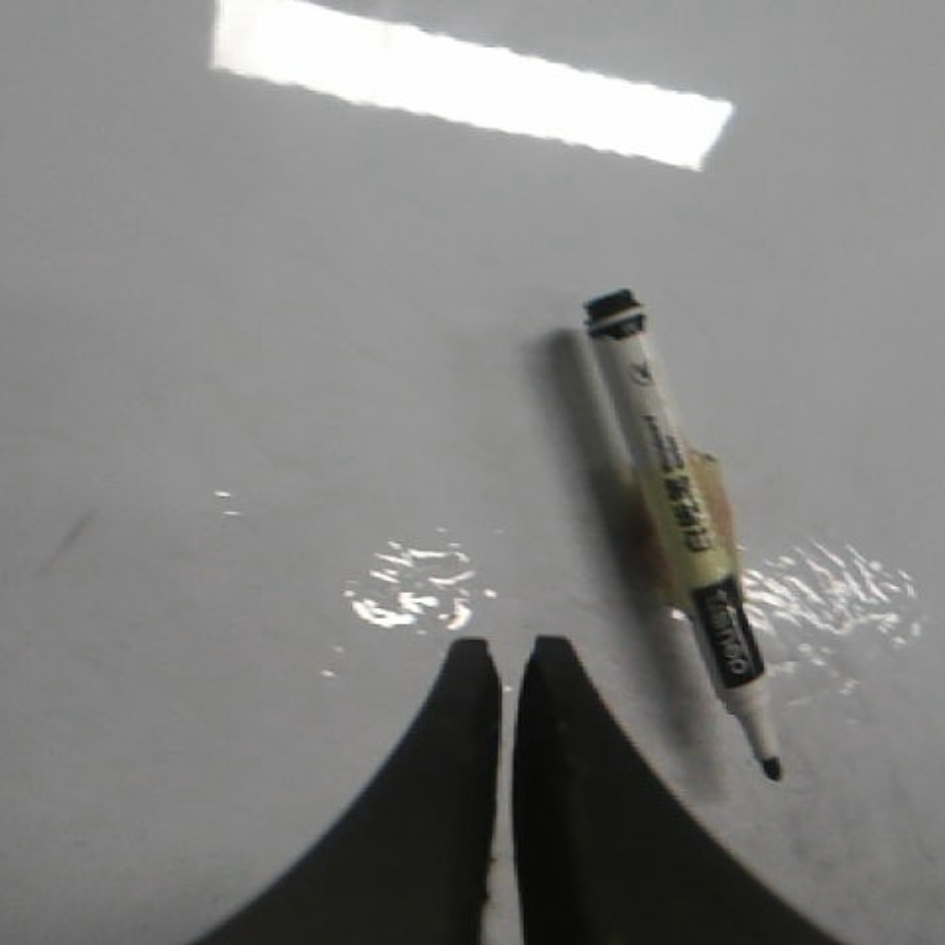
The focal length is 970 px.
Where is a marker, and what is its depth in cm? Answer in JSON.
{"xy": [688, 524], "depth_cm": 24.6}
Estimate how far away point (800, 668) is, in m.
0.278
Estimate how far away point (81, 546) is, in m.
0.214
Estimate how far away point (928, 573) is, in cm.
30.2
